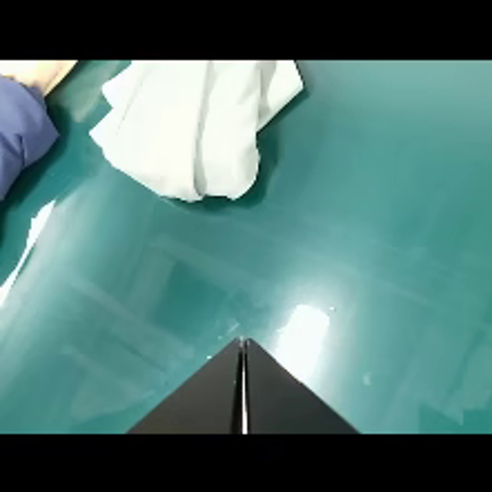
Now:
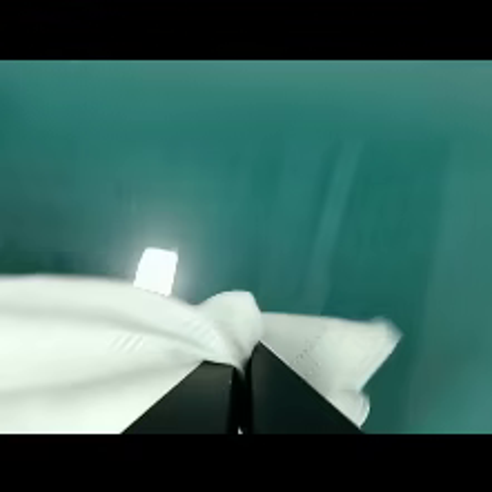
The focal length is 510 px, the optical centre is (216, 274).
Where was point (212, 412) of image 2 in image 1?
on the gripper
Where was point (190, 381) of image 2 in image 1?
on the gripper
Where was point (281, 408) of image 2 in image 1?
on the gripper
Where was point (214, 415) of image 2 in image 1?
on the gripper
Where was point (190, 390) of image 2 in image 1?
on the gripper
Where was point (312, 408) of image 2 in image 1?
on the gripper
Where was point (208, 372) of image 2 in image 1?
on the gripper
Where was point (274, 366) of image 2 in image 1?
on the gripper
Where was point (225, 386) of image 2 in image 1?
on the gripper
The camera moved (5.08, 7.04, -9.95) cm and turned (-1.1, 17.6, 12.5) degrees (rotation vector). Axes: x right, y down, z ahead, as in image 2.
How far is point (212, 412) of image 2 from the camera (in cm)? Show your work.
Match in image 1: it moves with the camera, so can't triangulate
Depth by eye ≈ 11.5 cm
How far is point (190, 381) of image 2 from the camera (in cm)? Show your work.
Match in image 1: it moves with the camera, so can't triangulate
Depth by eye ≈ 13.2 cm
